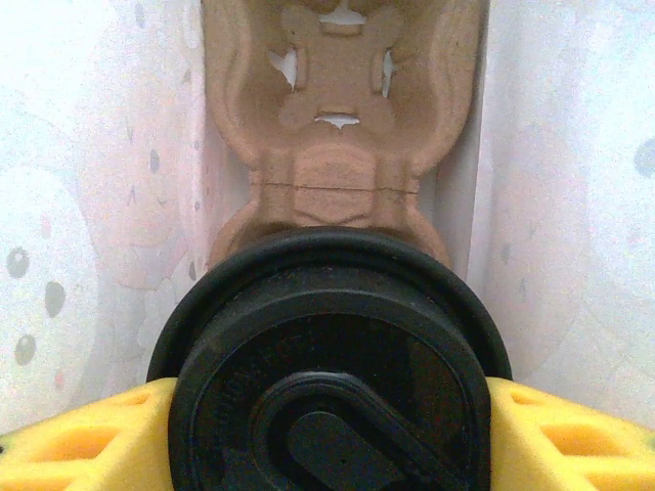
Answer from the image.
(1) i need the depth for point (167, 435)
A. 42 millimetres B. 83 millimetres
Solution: B.
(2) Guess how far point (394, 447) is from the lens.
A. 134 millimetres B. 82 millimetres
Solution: B.
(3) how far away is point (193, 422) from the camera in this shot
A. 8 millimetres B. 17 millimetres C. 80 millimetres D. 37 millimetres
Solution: C.
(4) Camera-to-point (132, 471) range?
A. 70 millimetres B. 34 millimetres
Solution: A.
